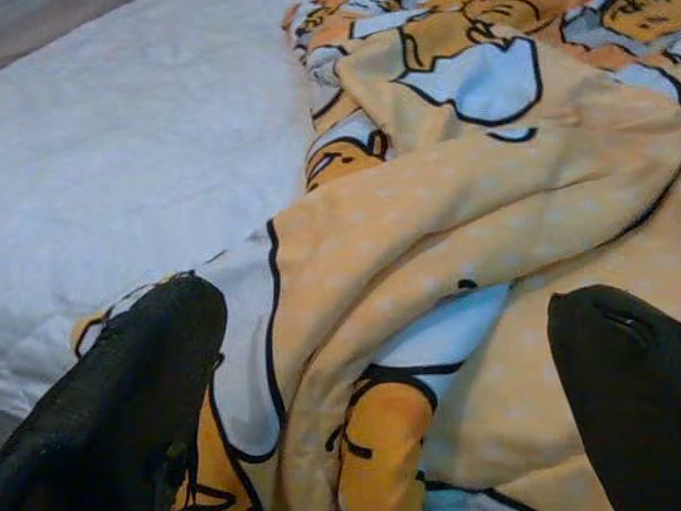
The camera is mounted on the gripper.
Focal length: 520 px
From the camera, how far is the point at x=631, y=368 (centimeters)? Format: JSON Answer: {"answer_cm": 7.6}
From the camera, how far is the point at x=444, y=385 (centimeters)? Format: JSON Answer: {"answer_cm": 26.5}
From the camera, how far is the point at x=335, y=146 (centimeters)? Format: JSON Answer: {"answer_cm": 40.6}
From the camera, how far is the point at x=169, y=269 (centimeters)? Format: JSON Answer: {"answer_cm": 42.5}
From the camera, how far is the point at x=267, y=166 (centimeters)? Format: JSON Answer: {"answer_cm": 51.1}
From the camera, how far is the point at x=205, y=443 (centimeters)? Format: JSON Answer: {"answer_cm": 30.2}
